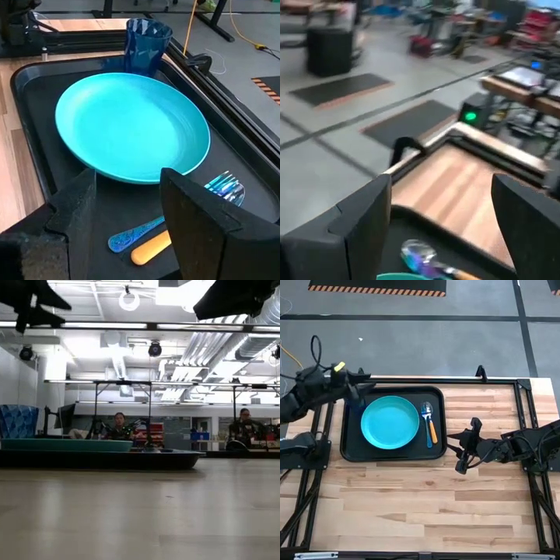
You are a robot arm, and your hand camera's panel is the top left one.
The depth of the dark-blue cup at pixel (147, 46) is 0.494 metres.
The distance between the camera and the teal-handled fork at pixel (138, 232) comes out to 0.327 metres.
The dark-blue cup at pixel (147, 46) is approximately 0.078 metres in width.
